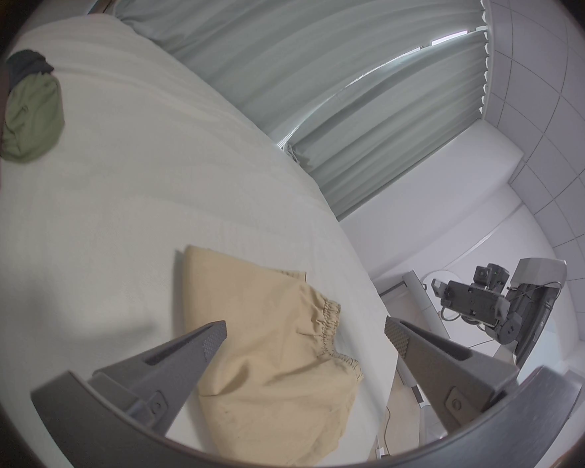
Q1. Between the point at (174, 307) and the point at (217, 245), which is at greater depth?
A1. The point at (217, 245)

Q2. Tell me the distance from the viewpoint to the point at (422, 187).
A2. Around 1.70 m

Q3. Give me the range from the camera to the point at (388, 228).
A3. Around 1.87 m

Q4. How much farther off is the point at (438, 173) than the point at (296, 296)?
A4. Around 1.37 m

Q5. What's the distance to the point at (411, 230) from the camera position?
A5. Around 1.74 m

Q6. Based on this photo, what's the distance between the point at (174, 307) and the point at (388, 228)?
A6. Around 2.14 m

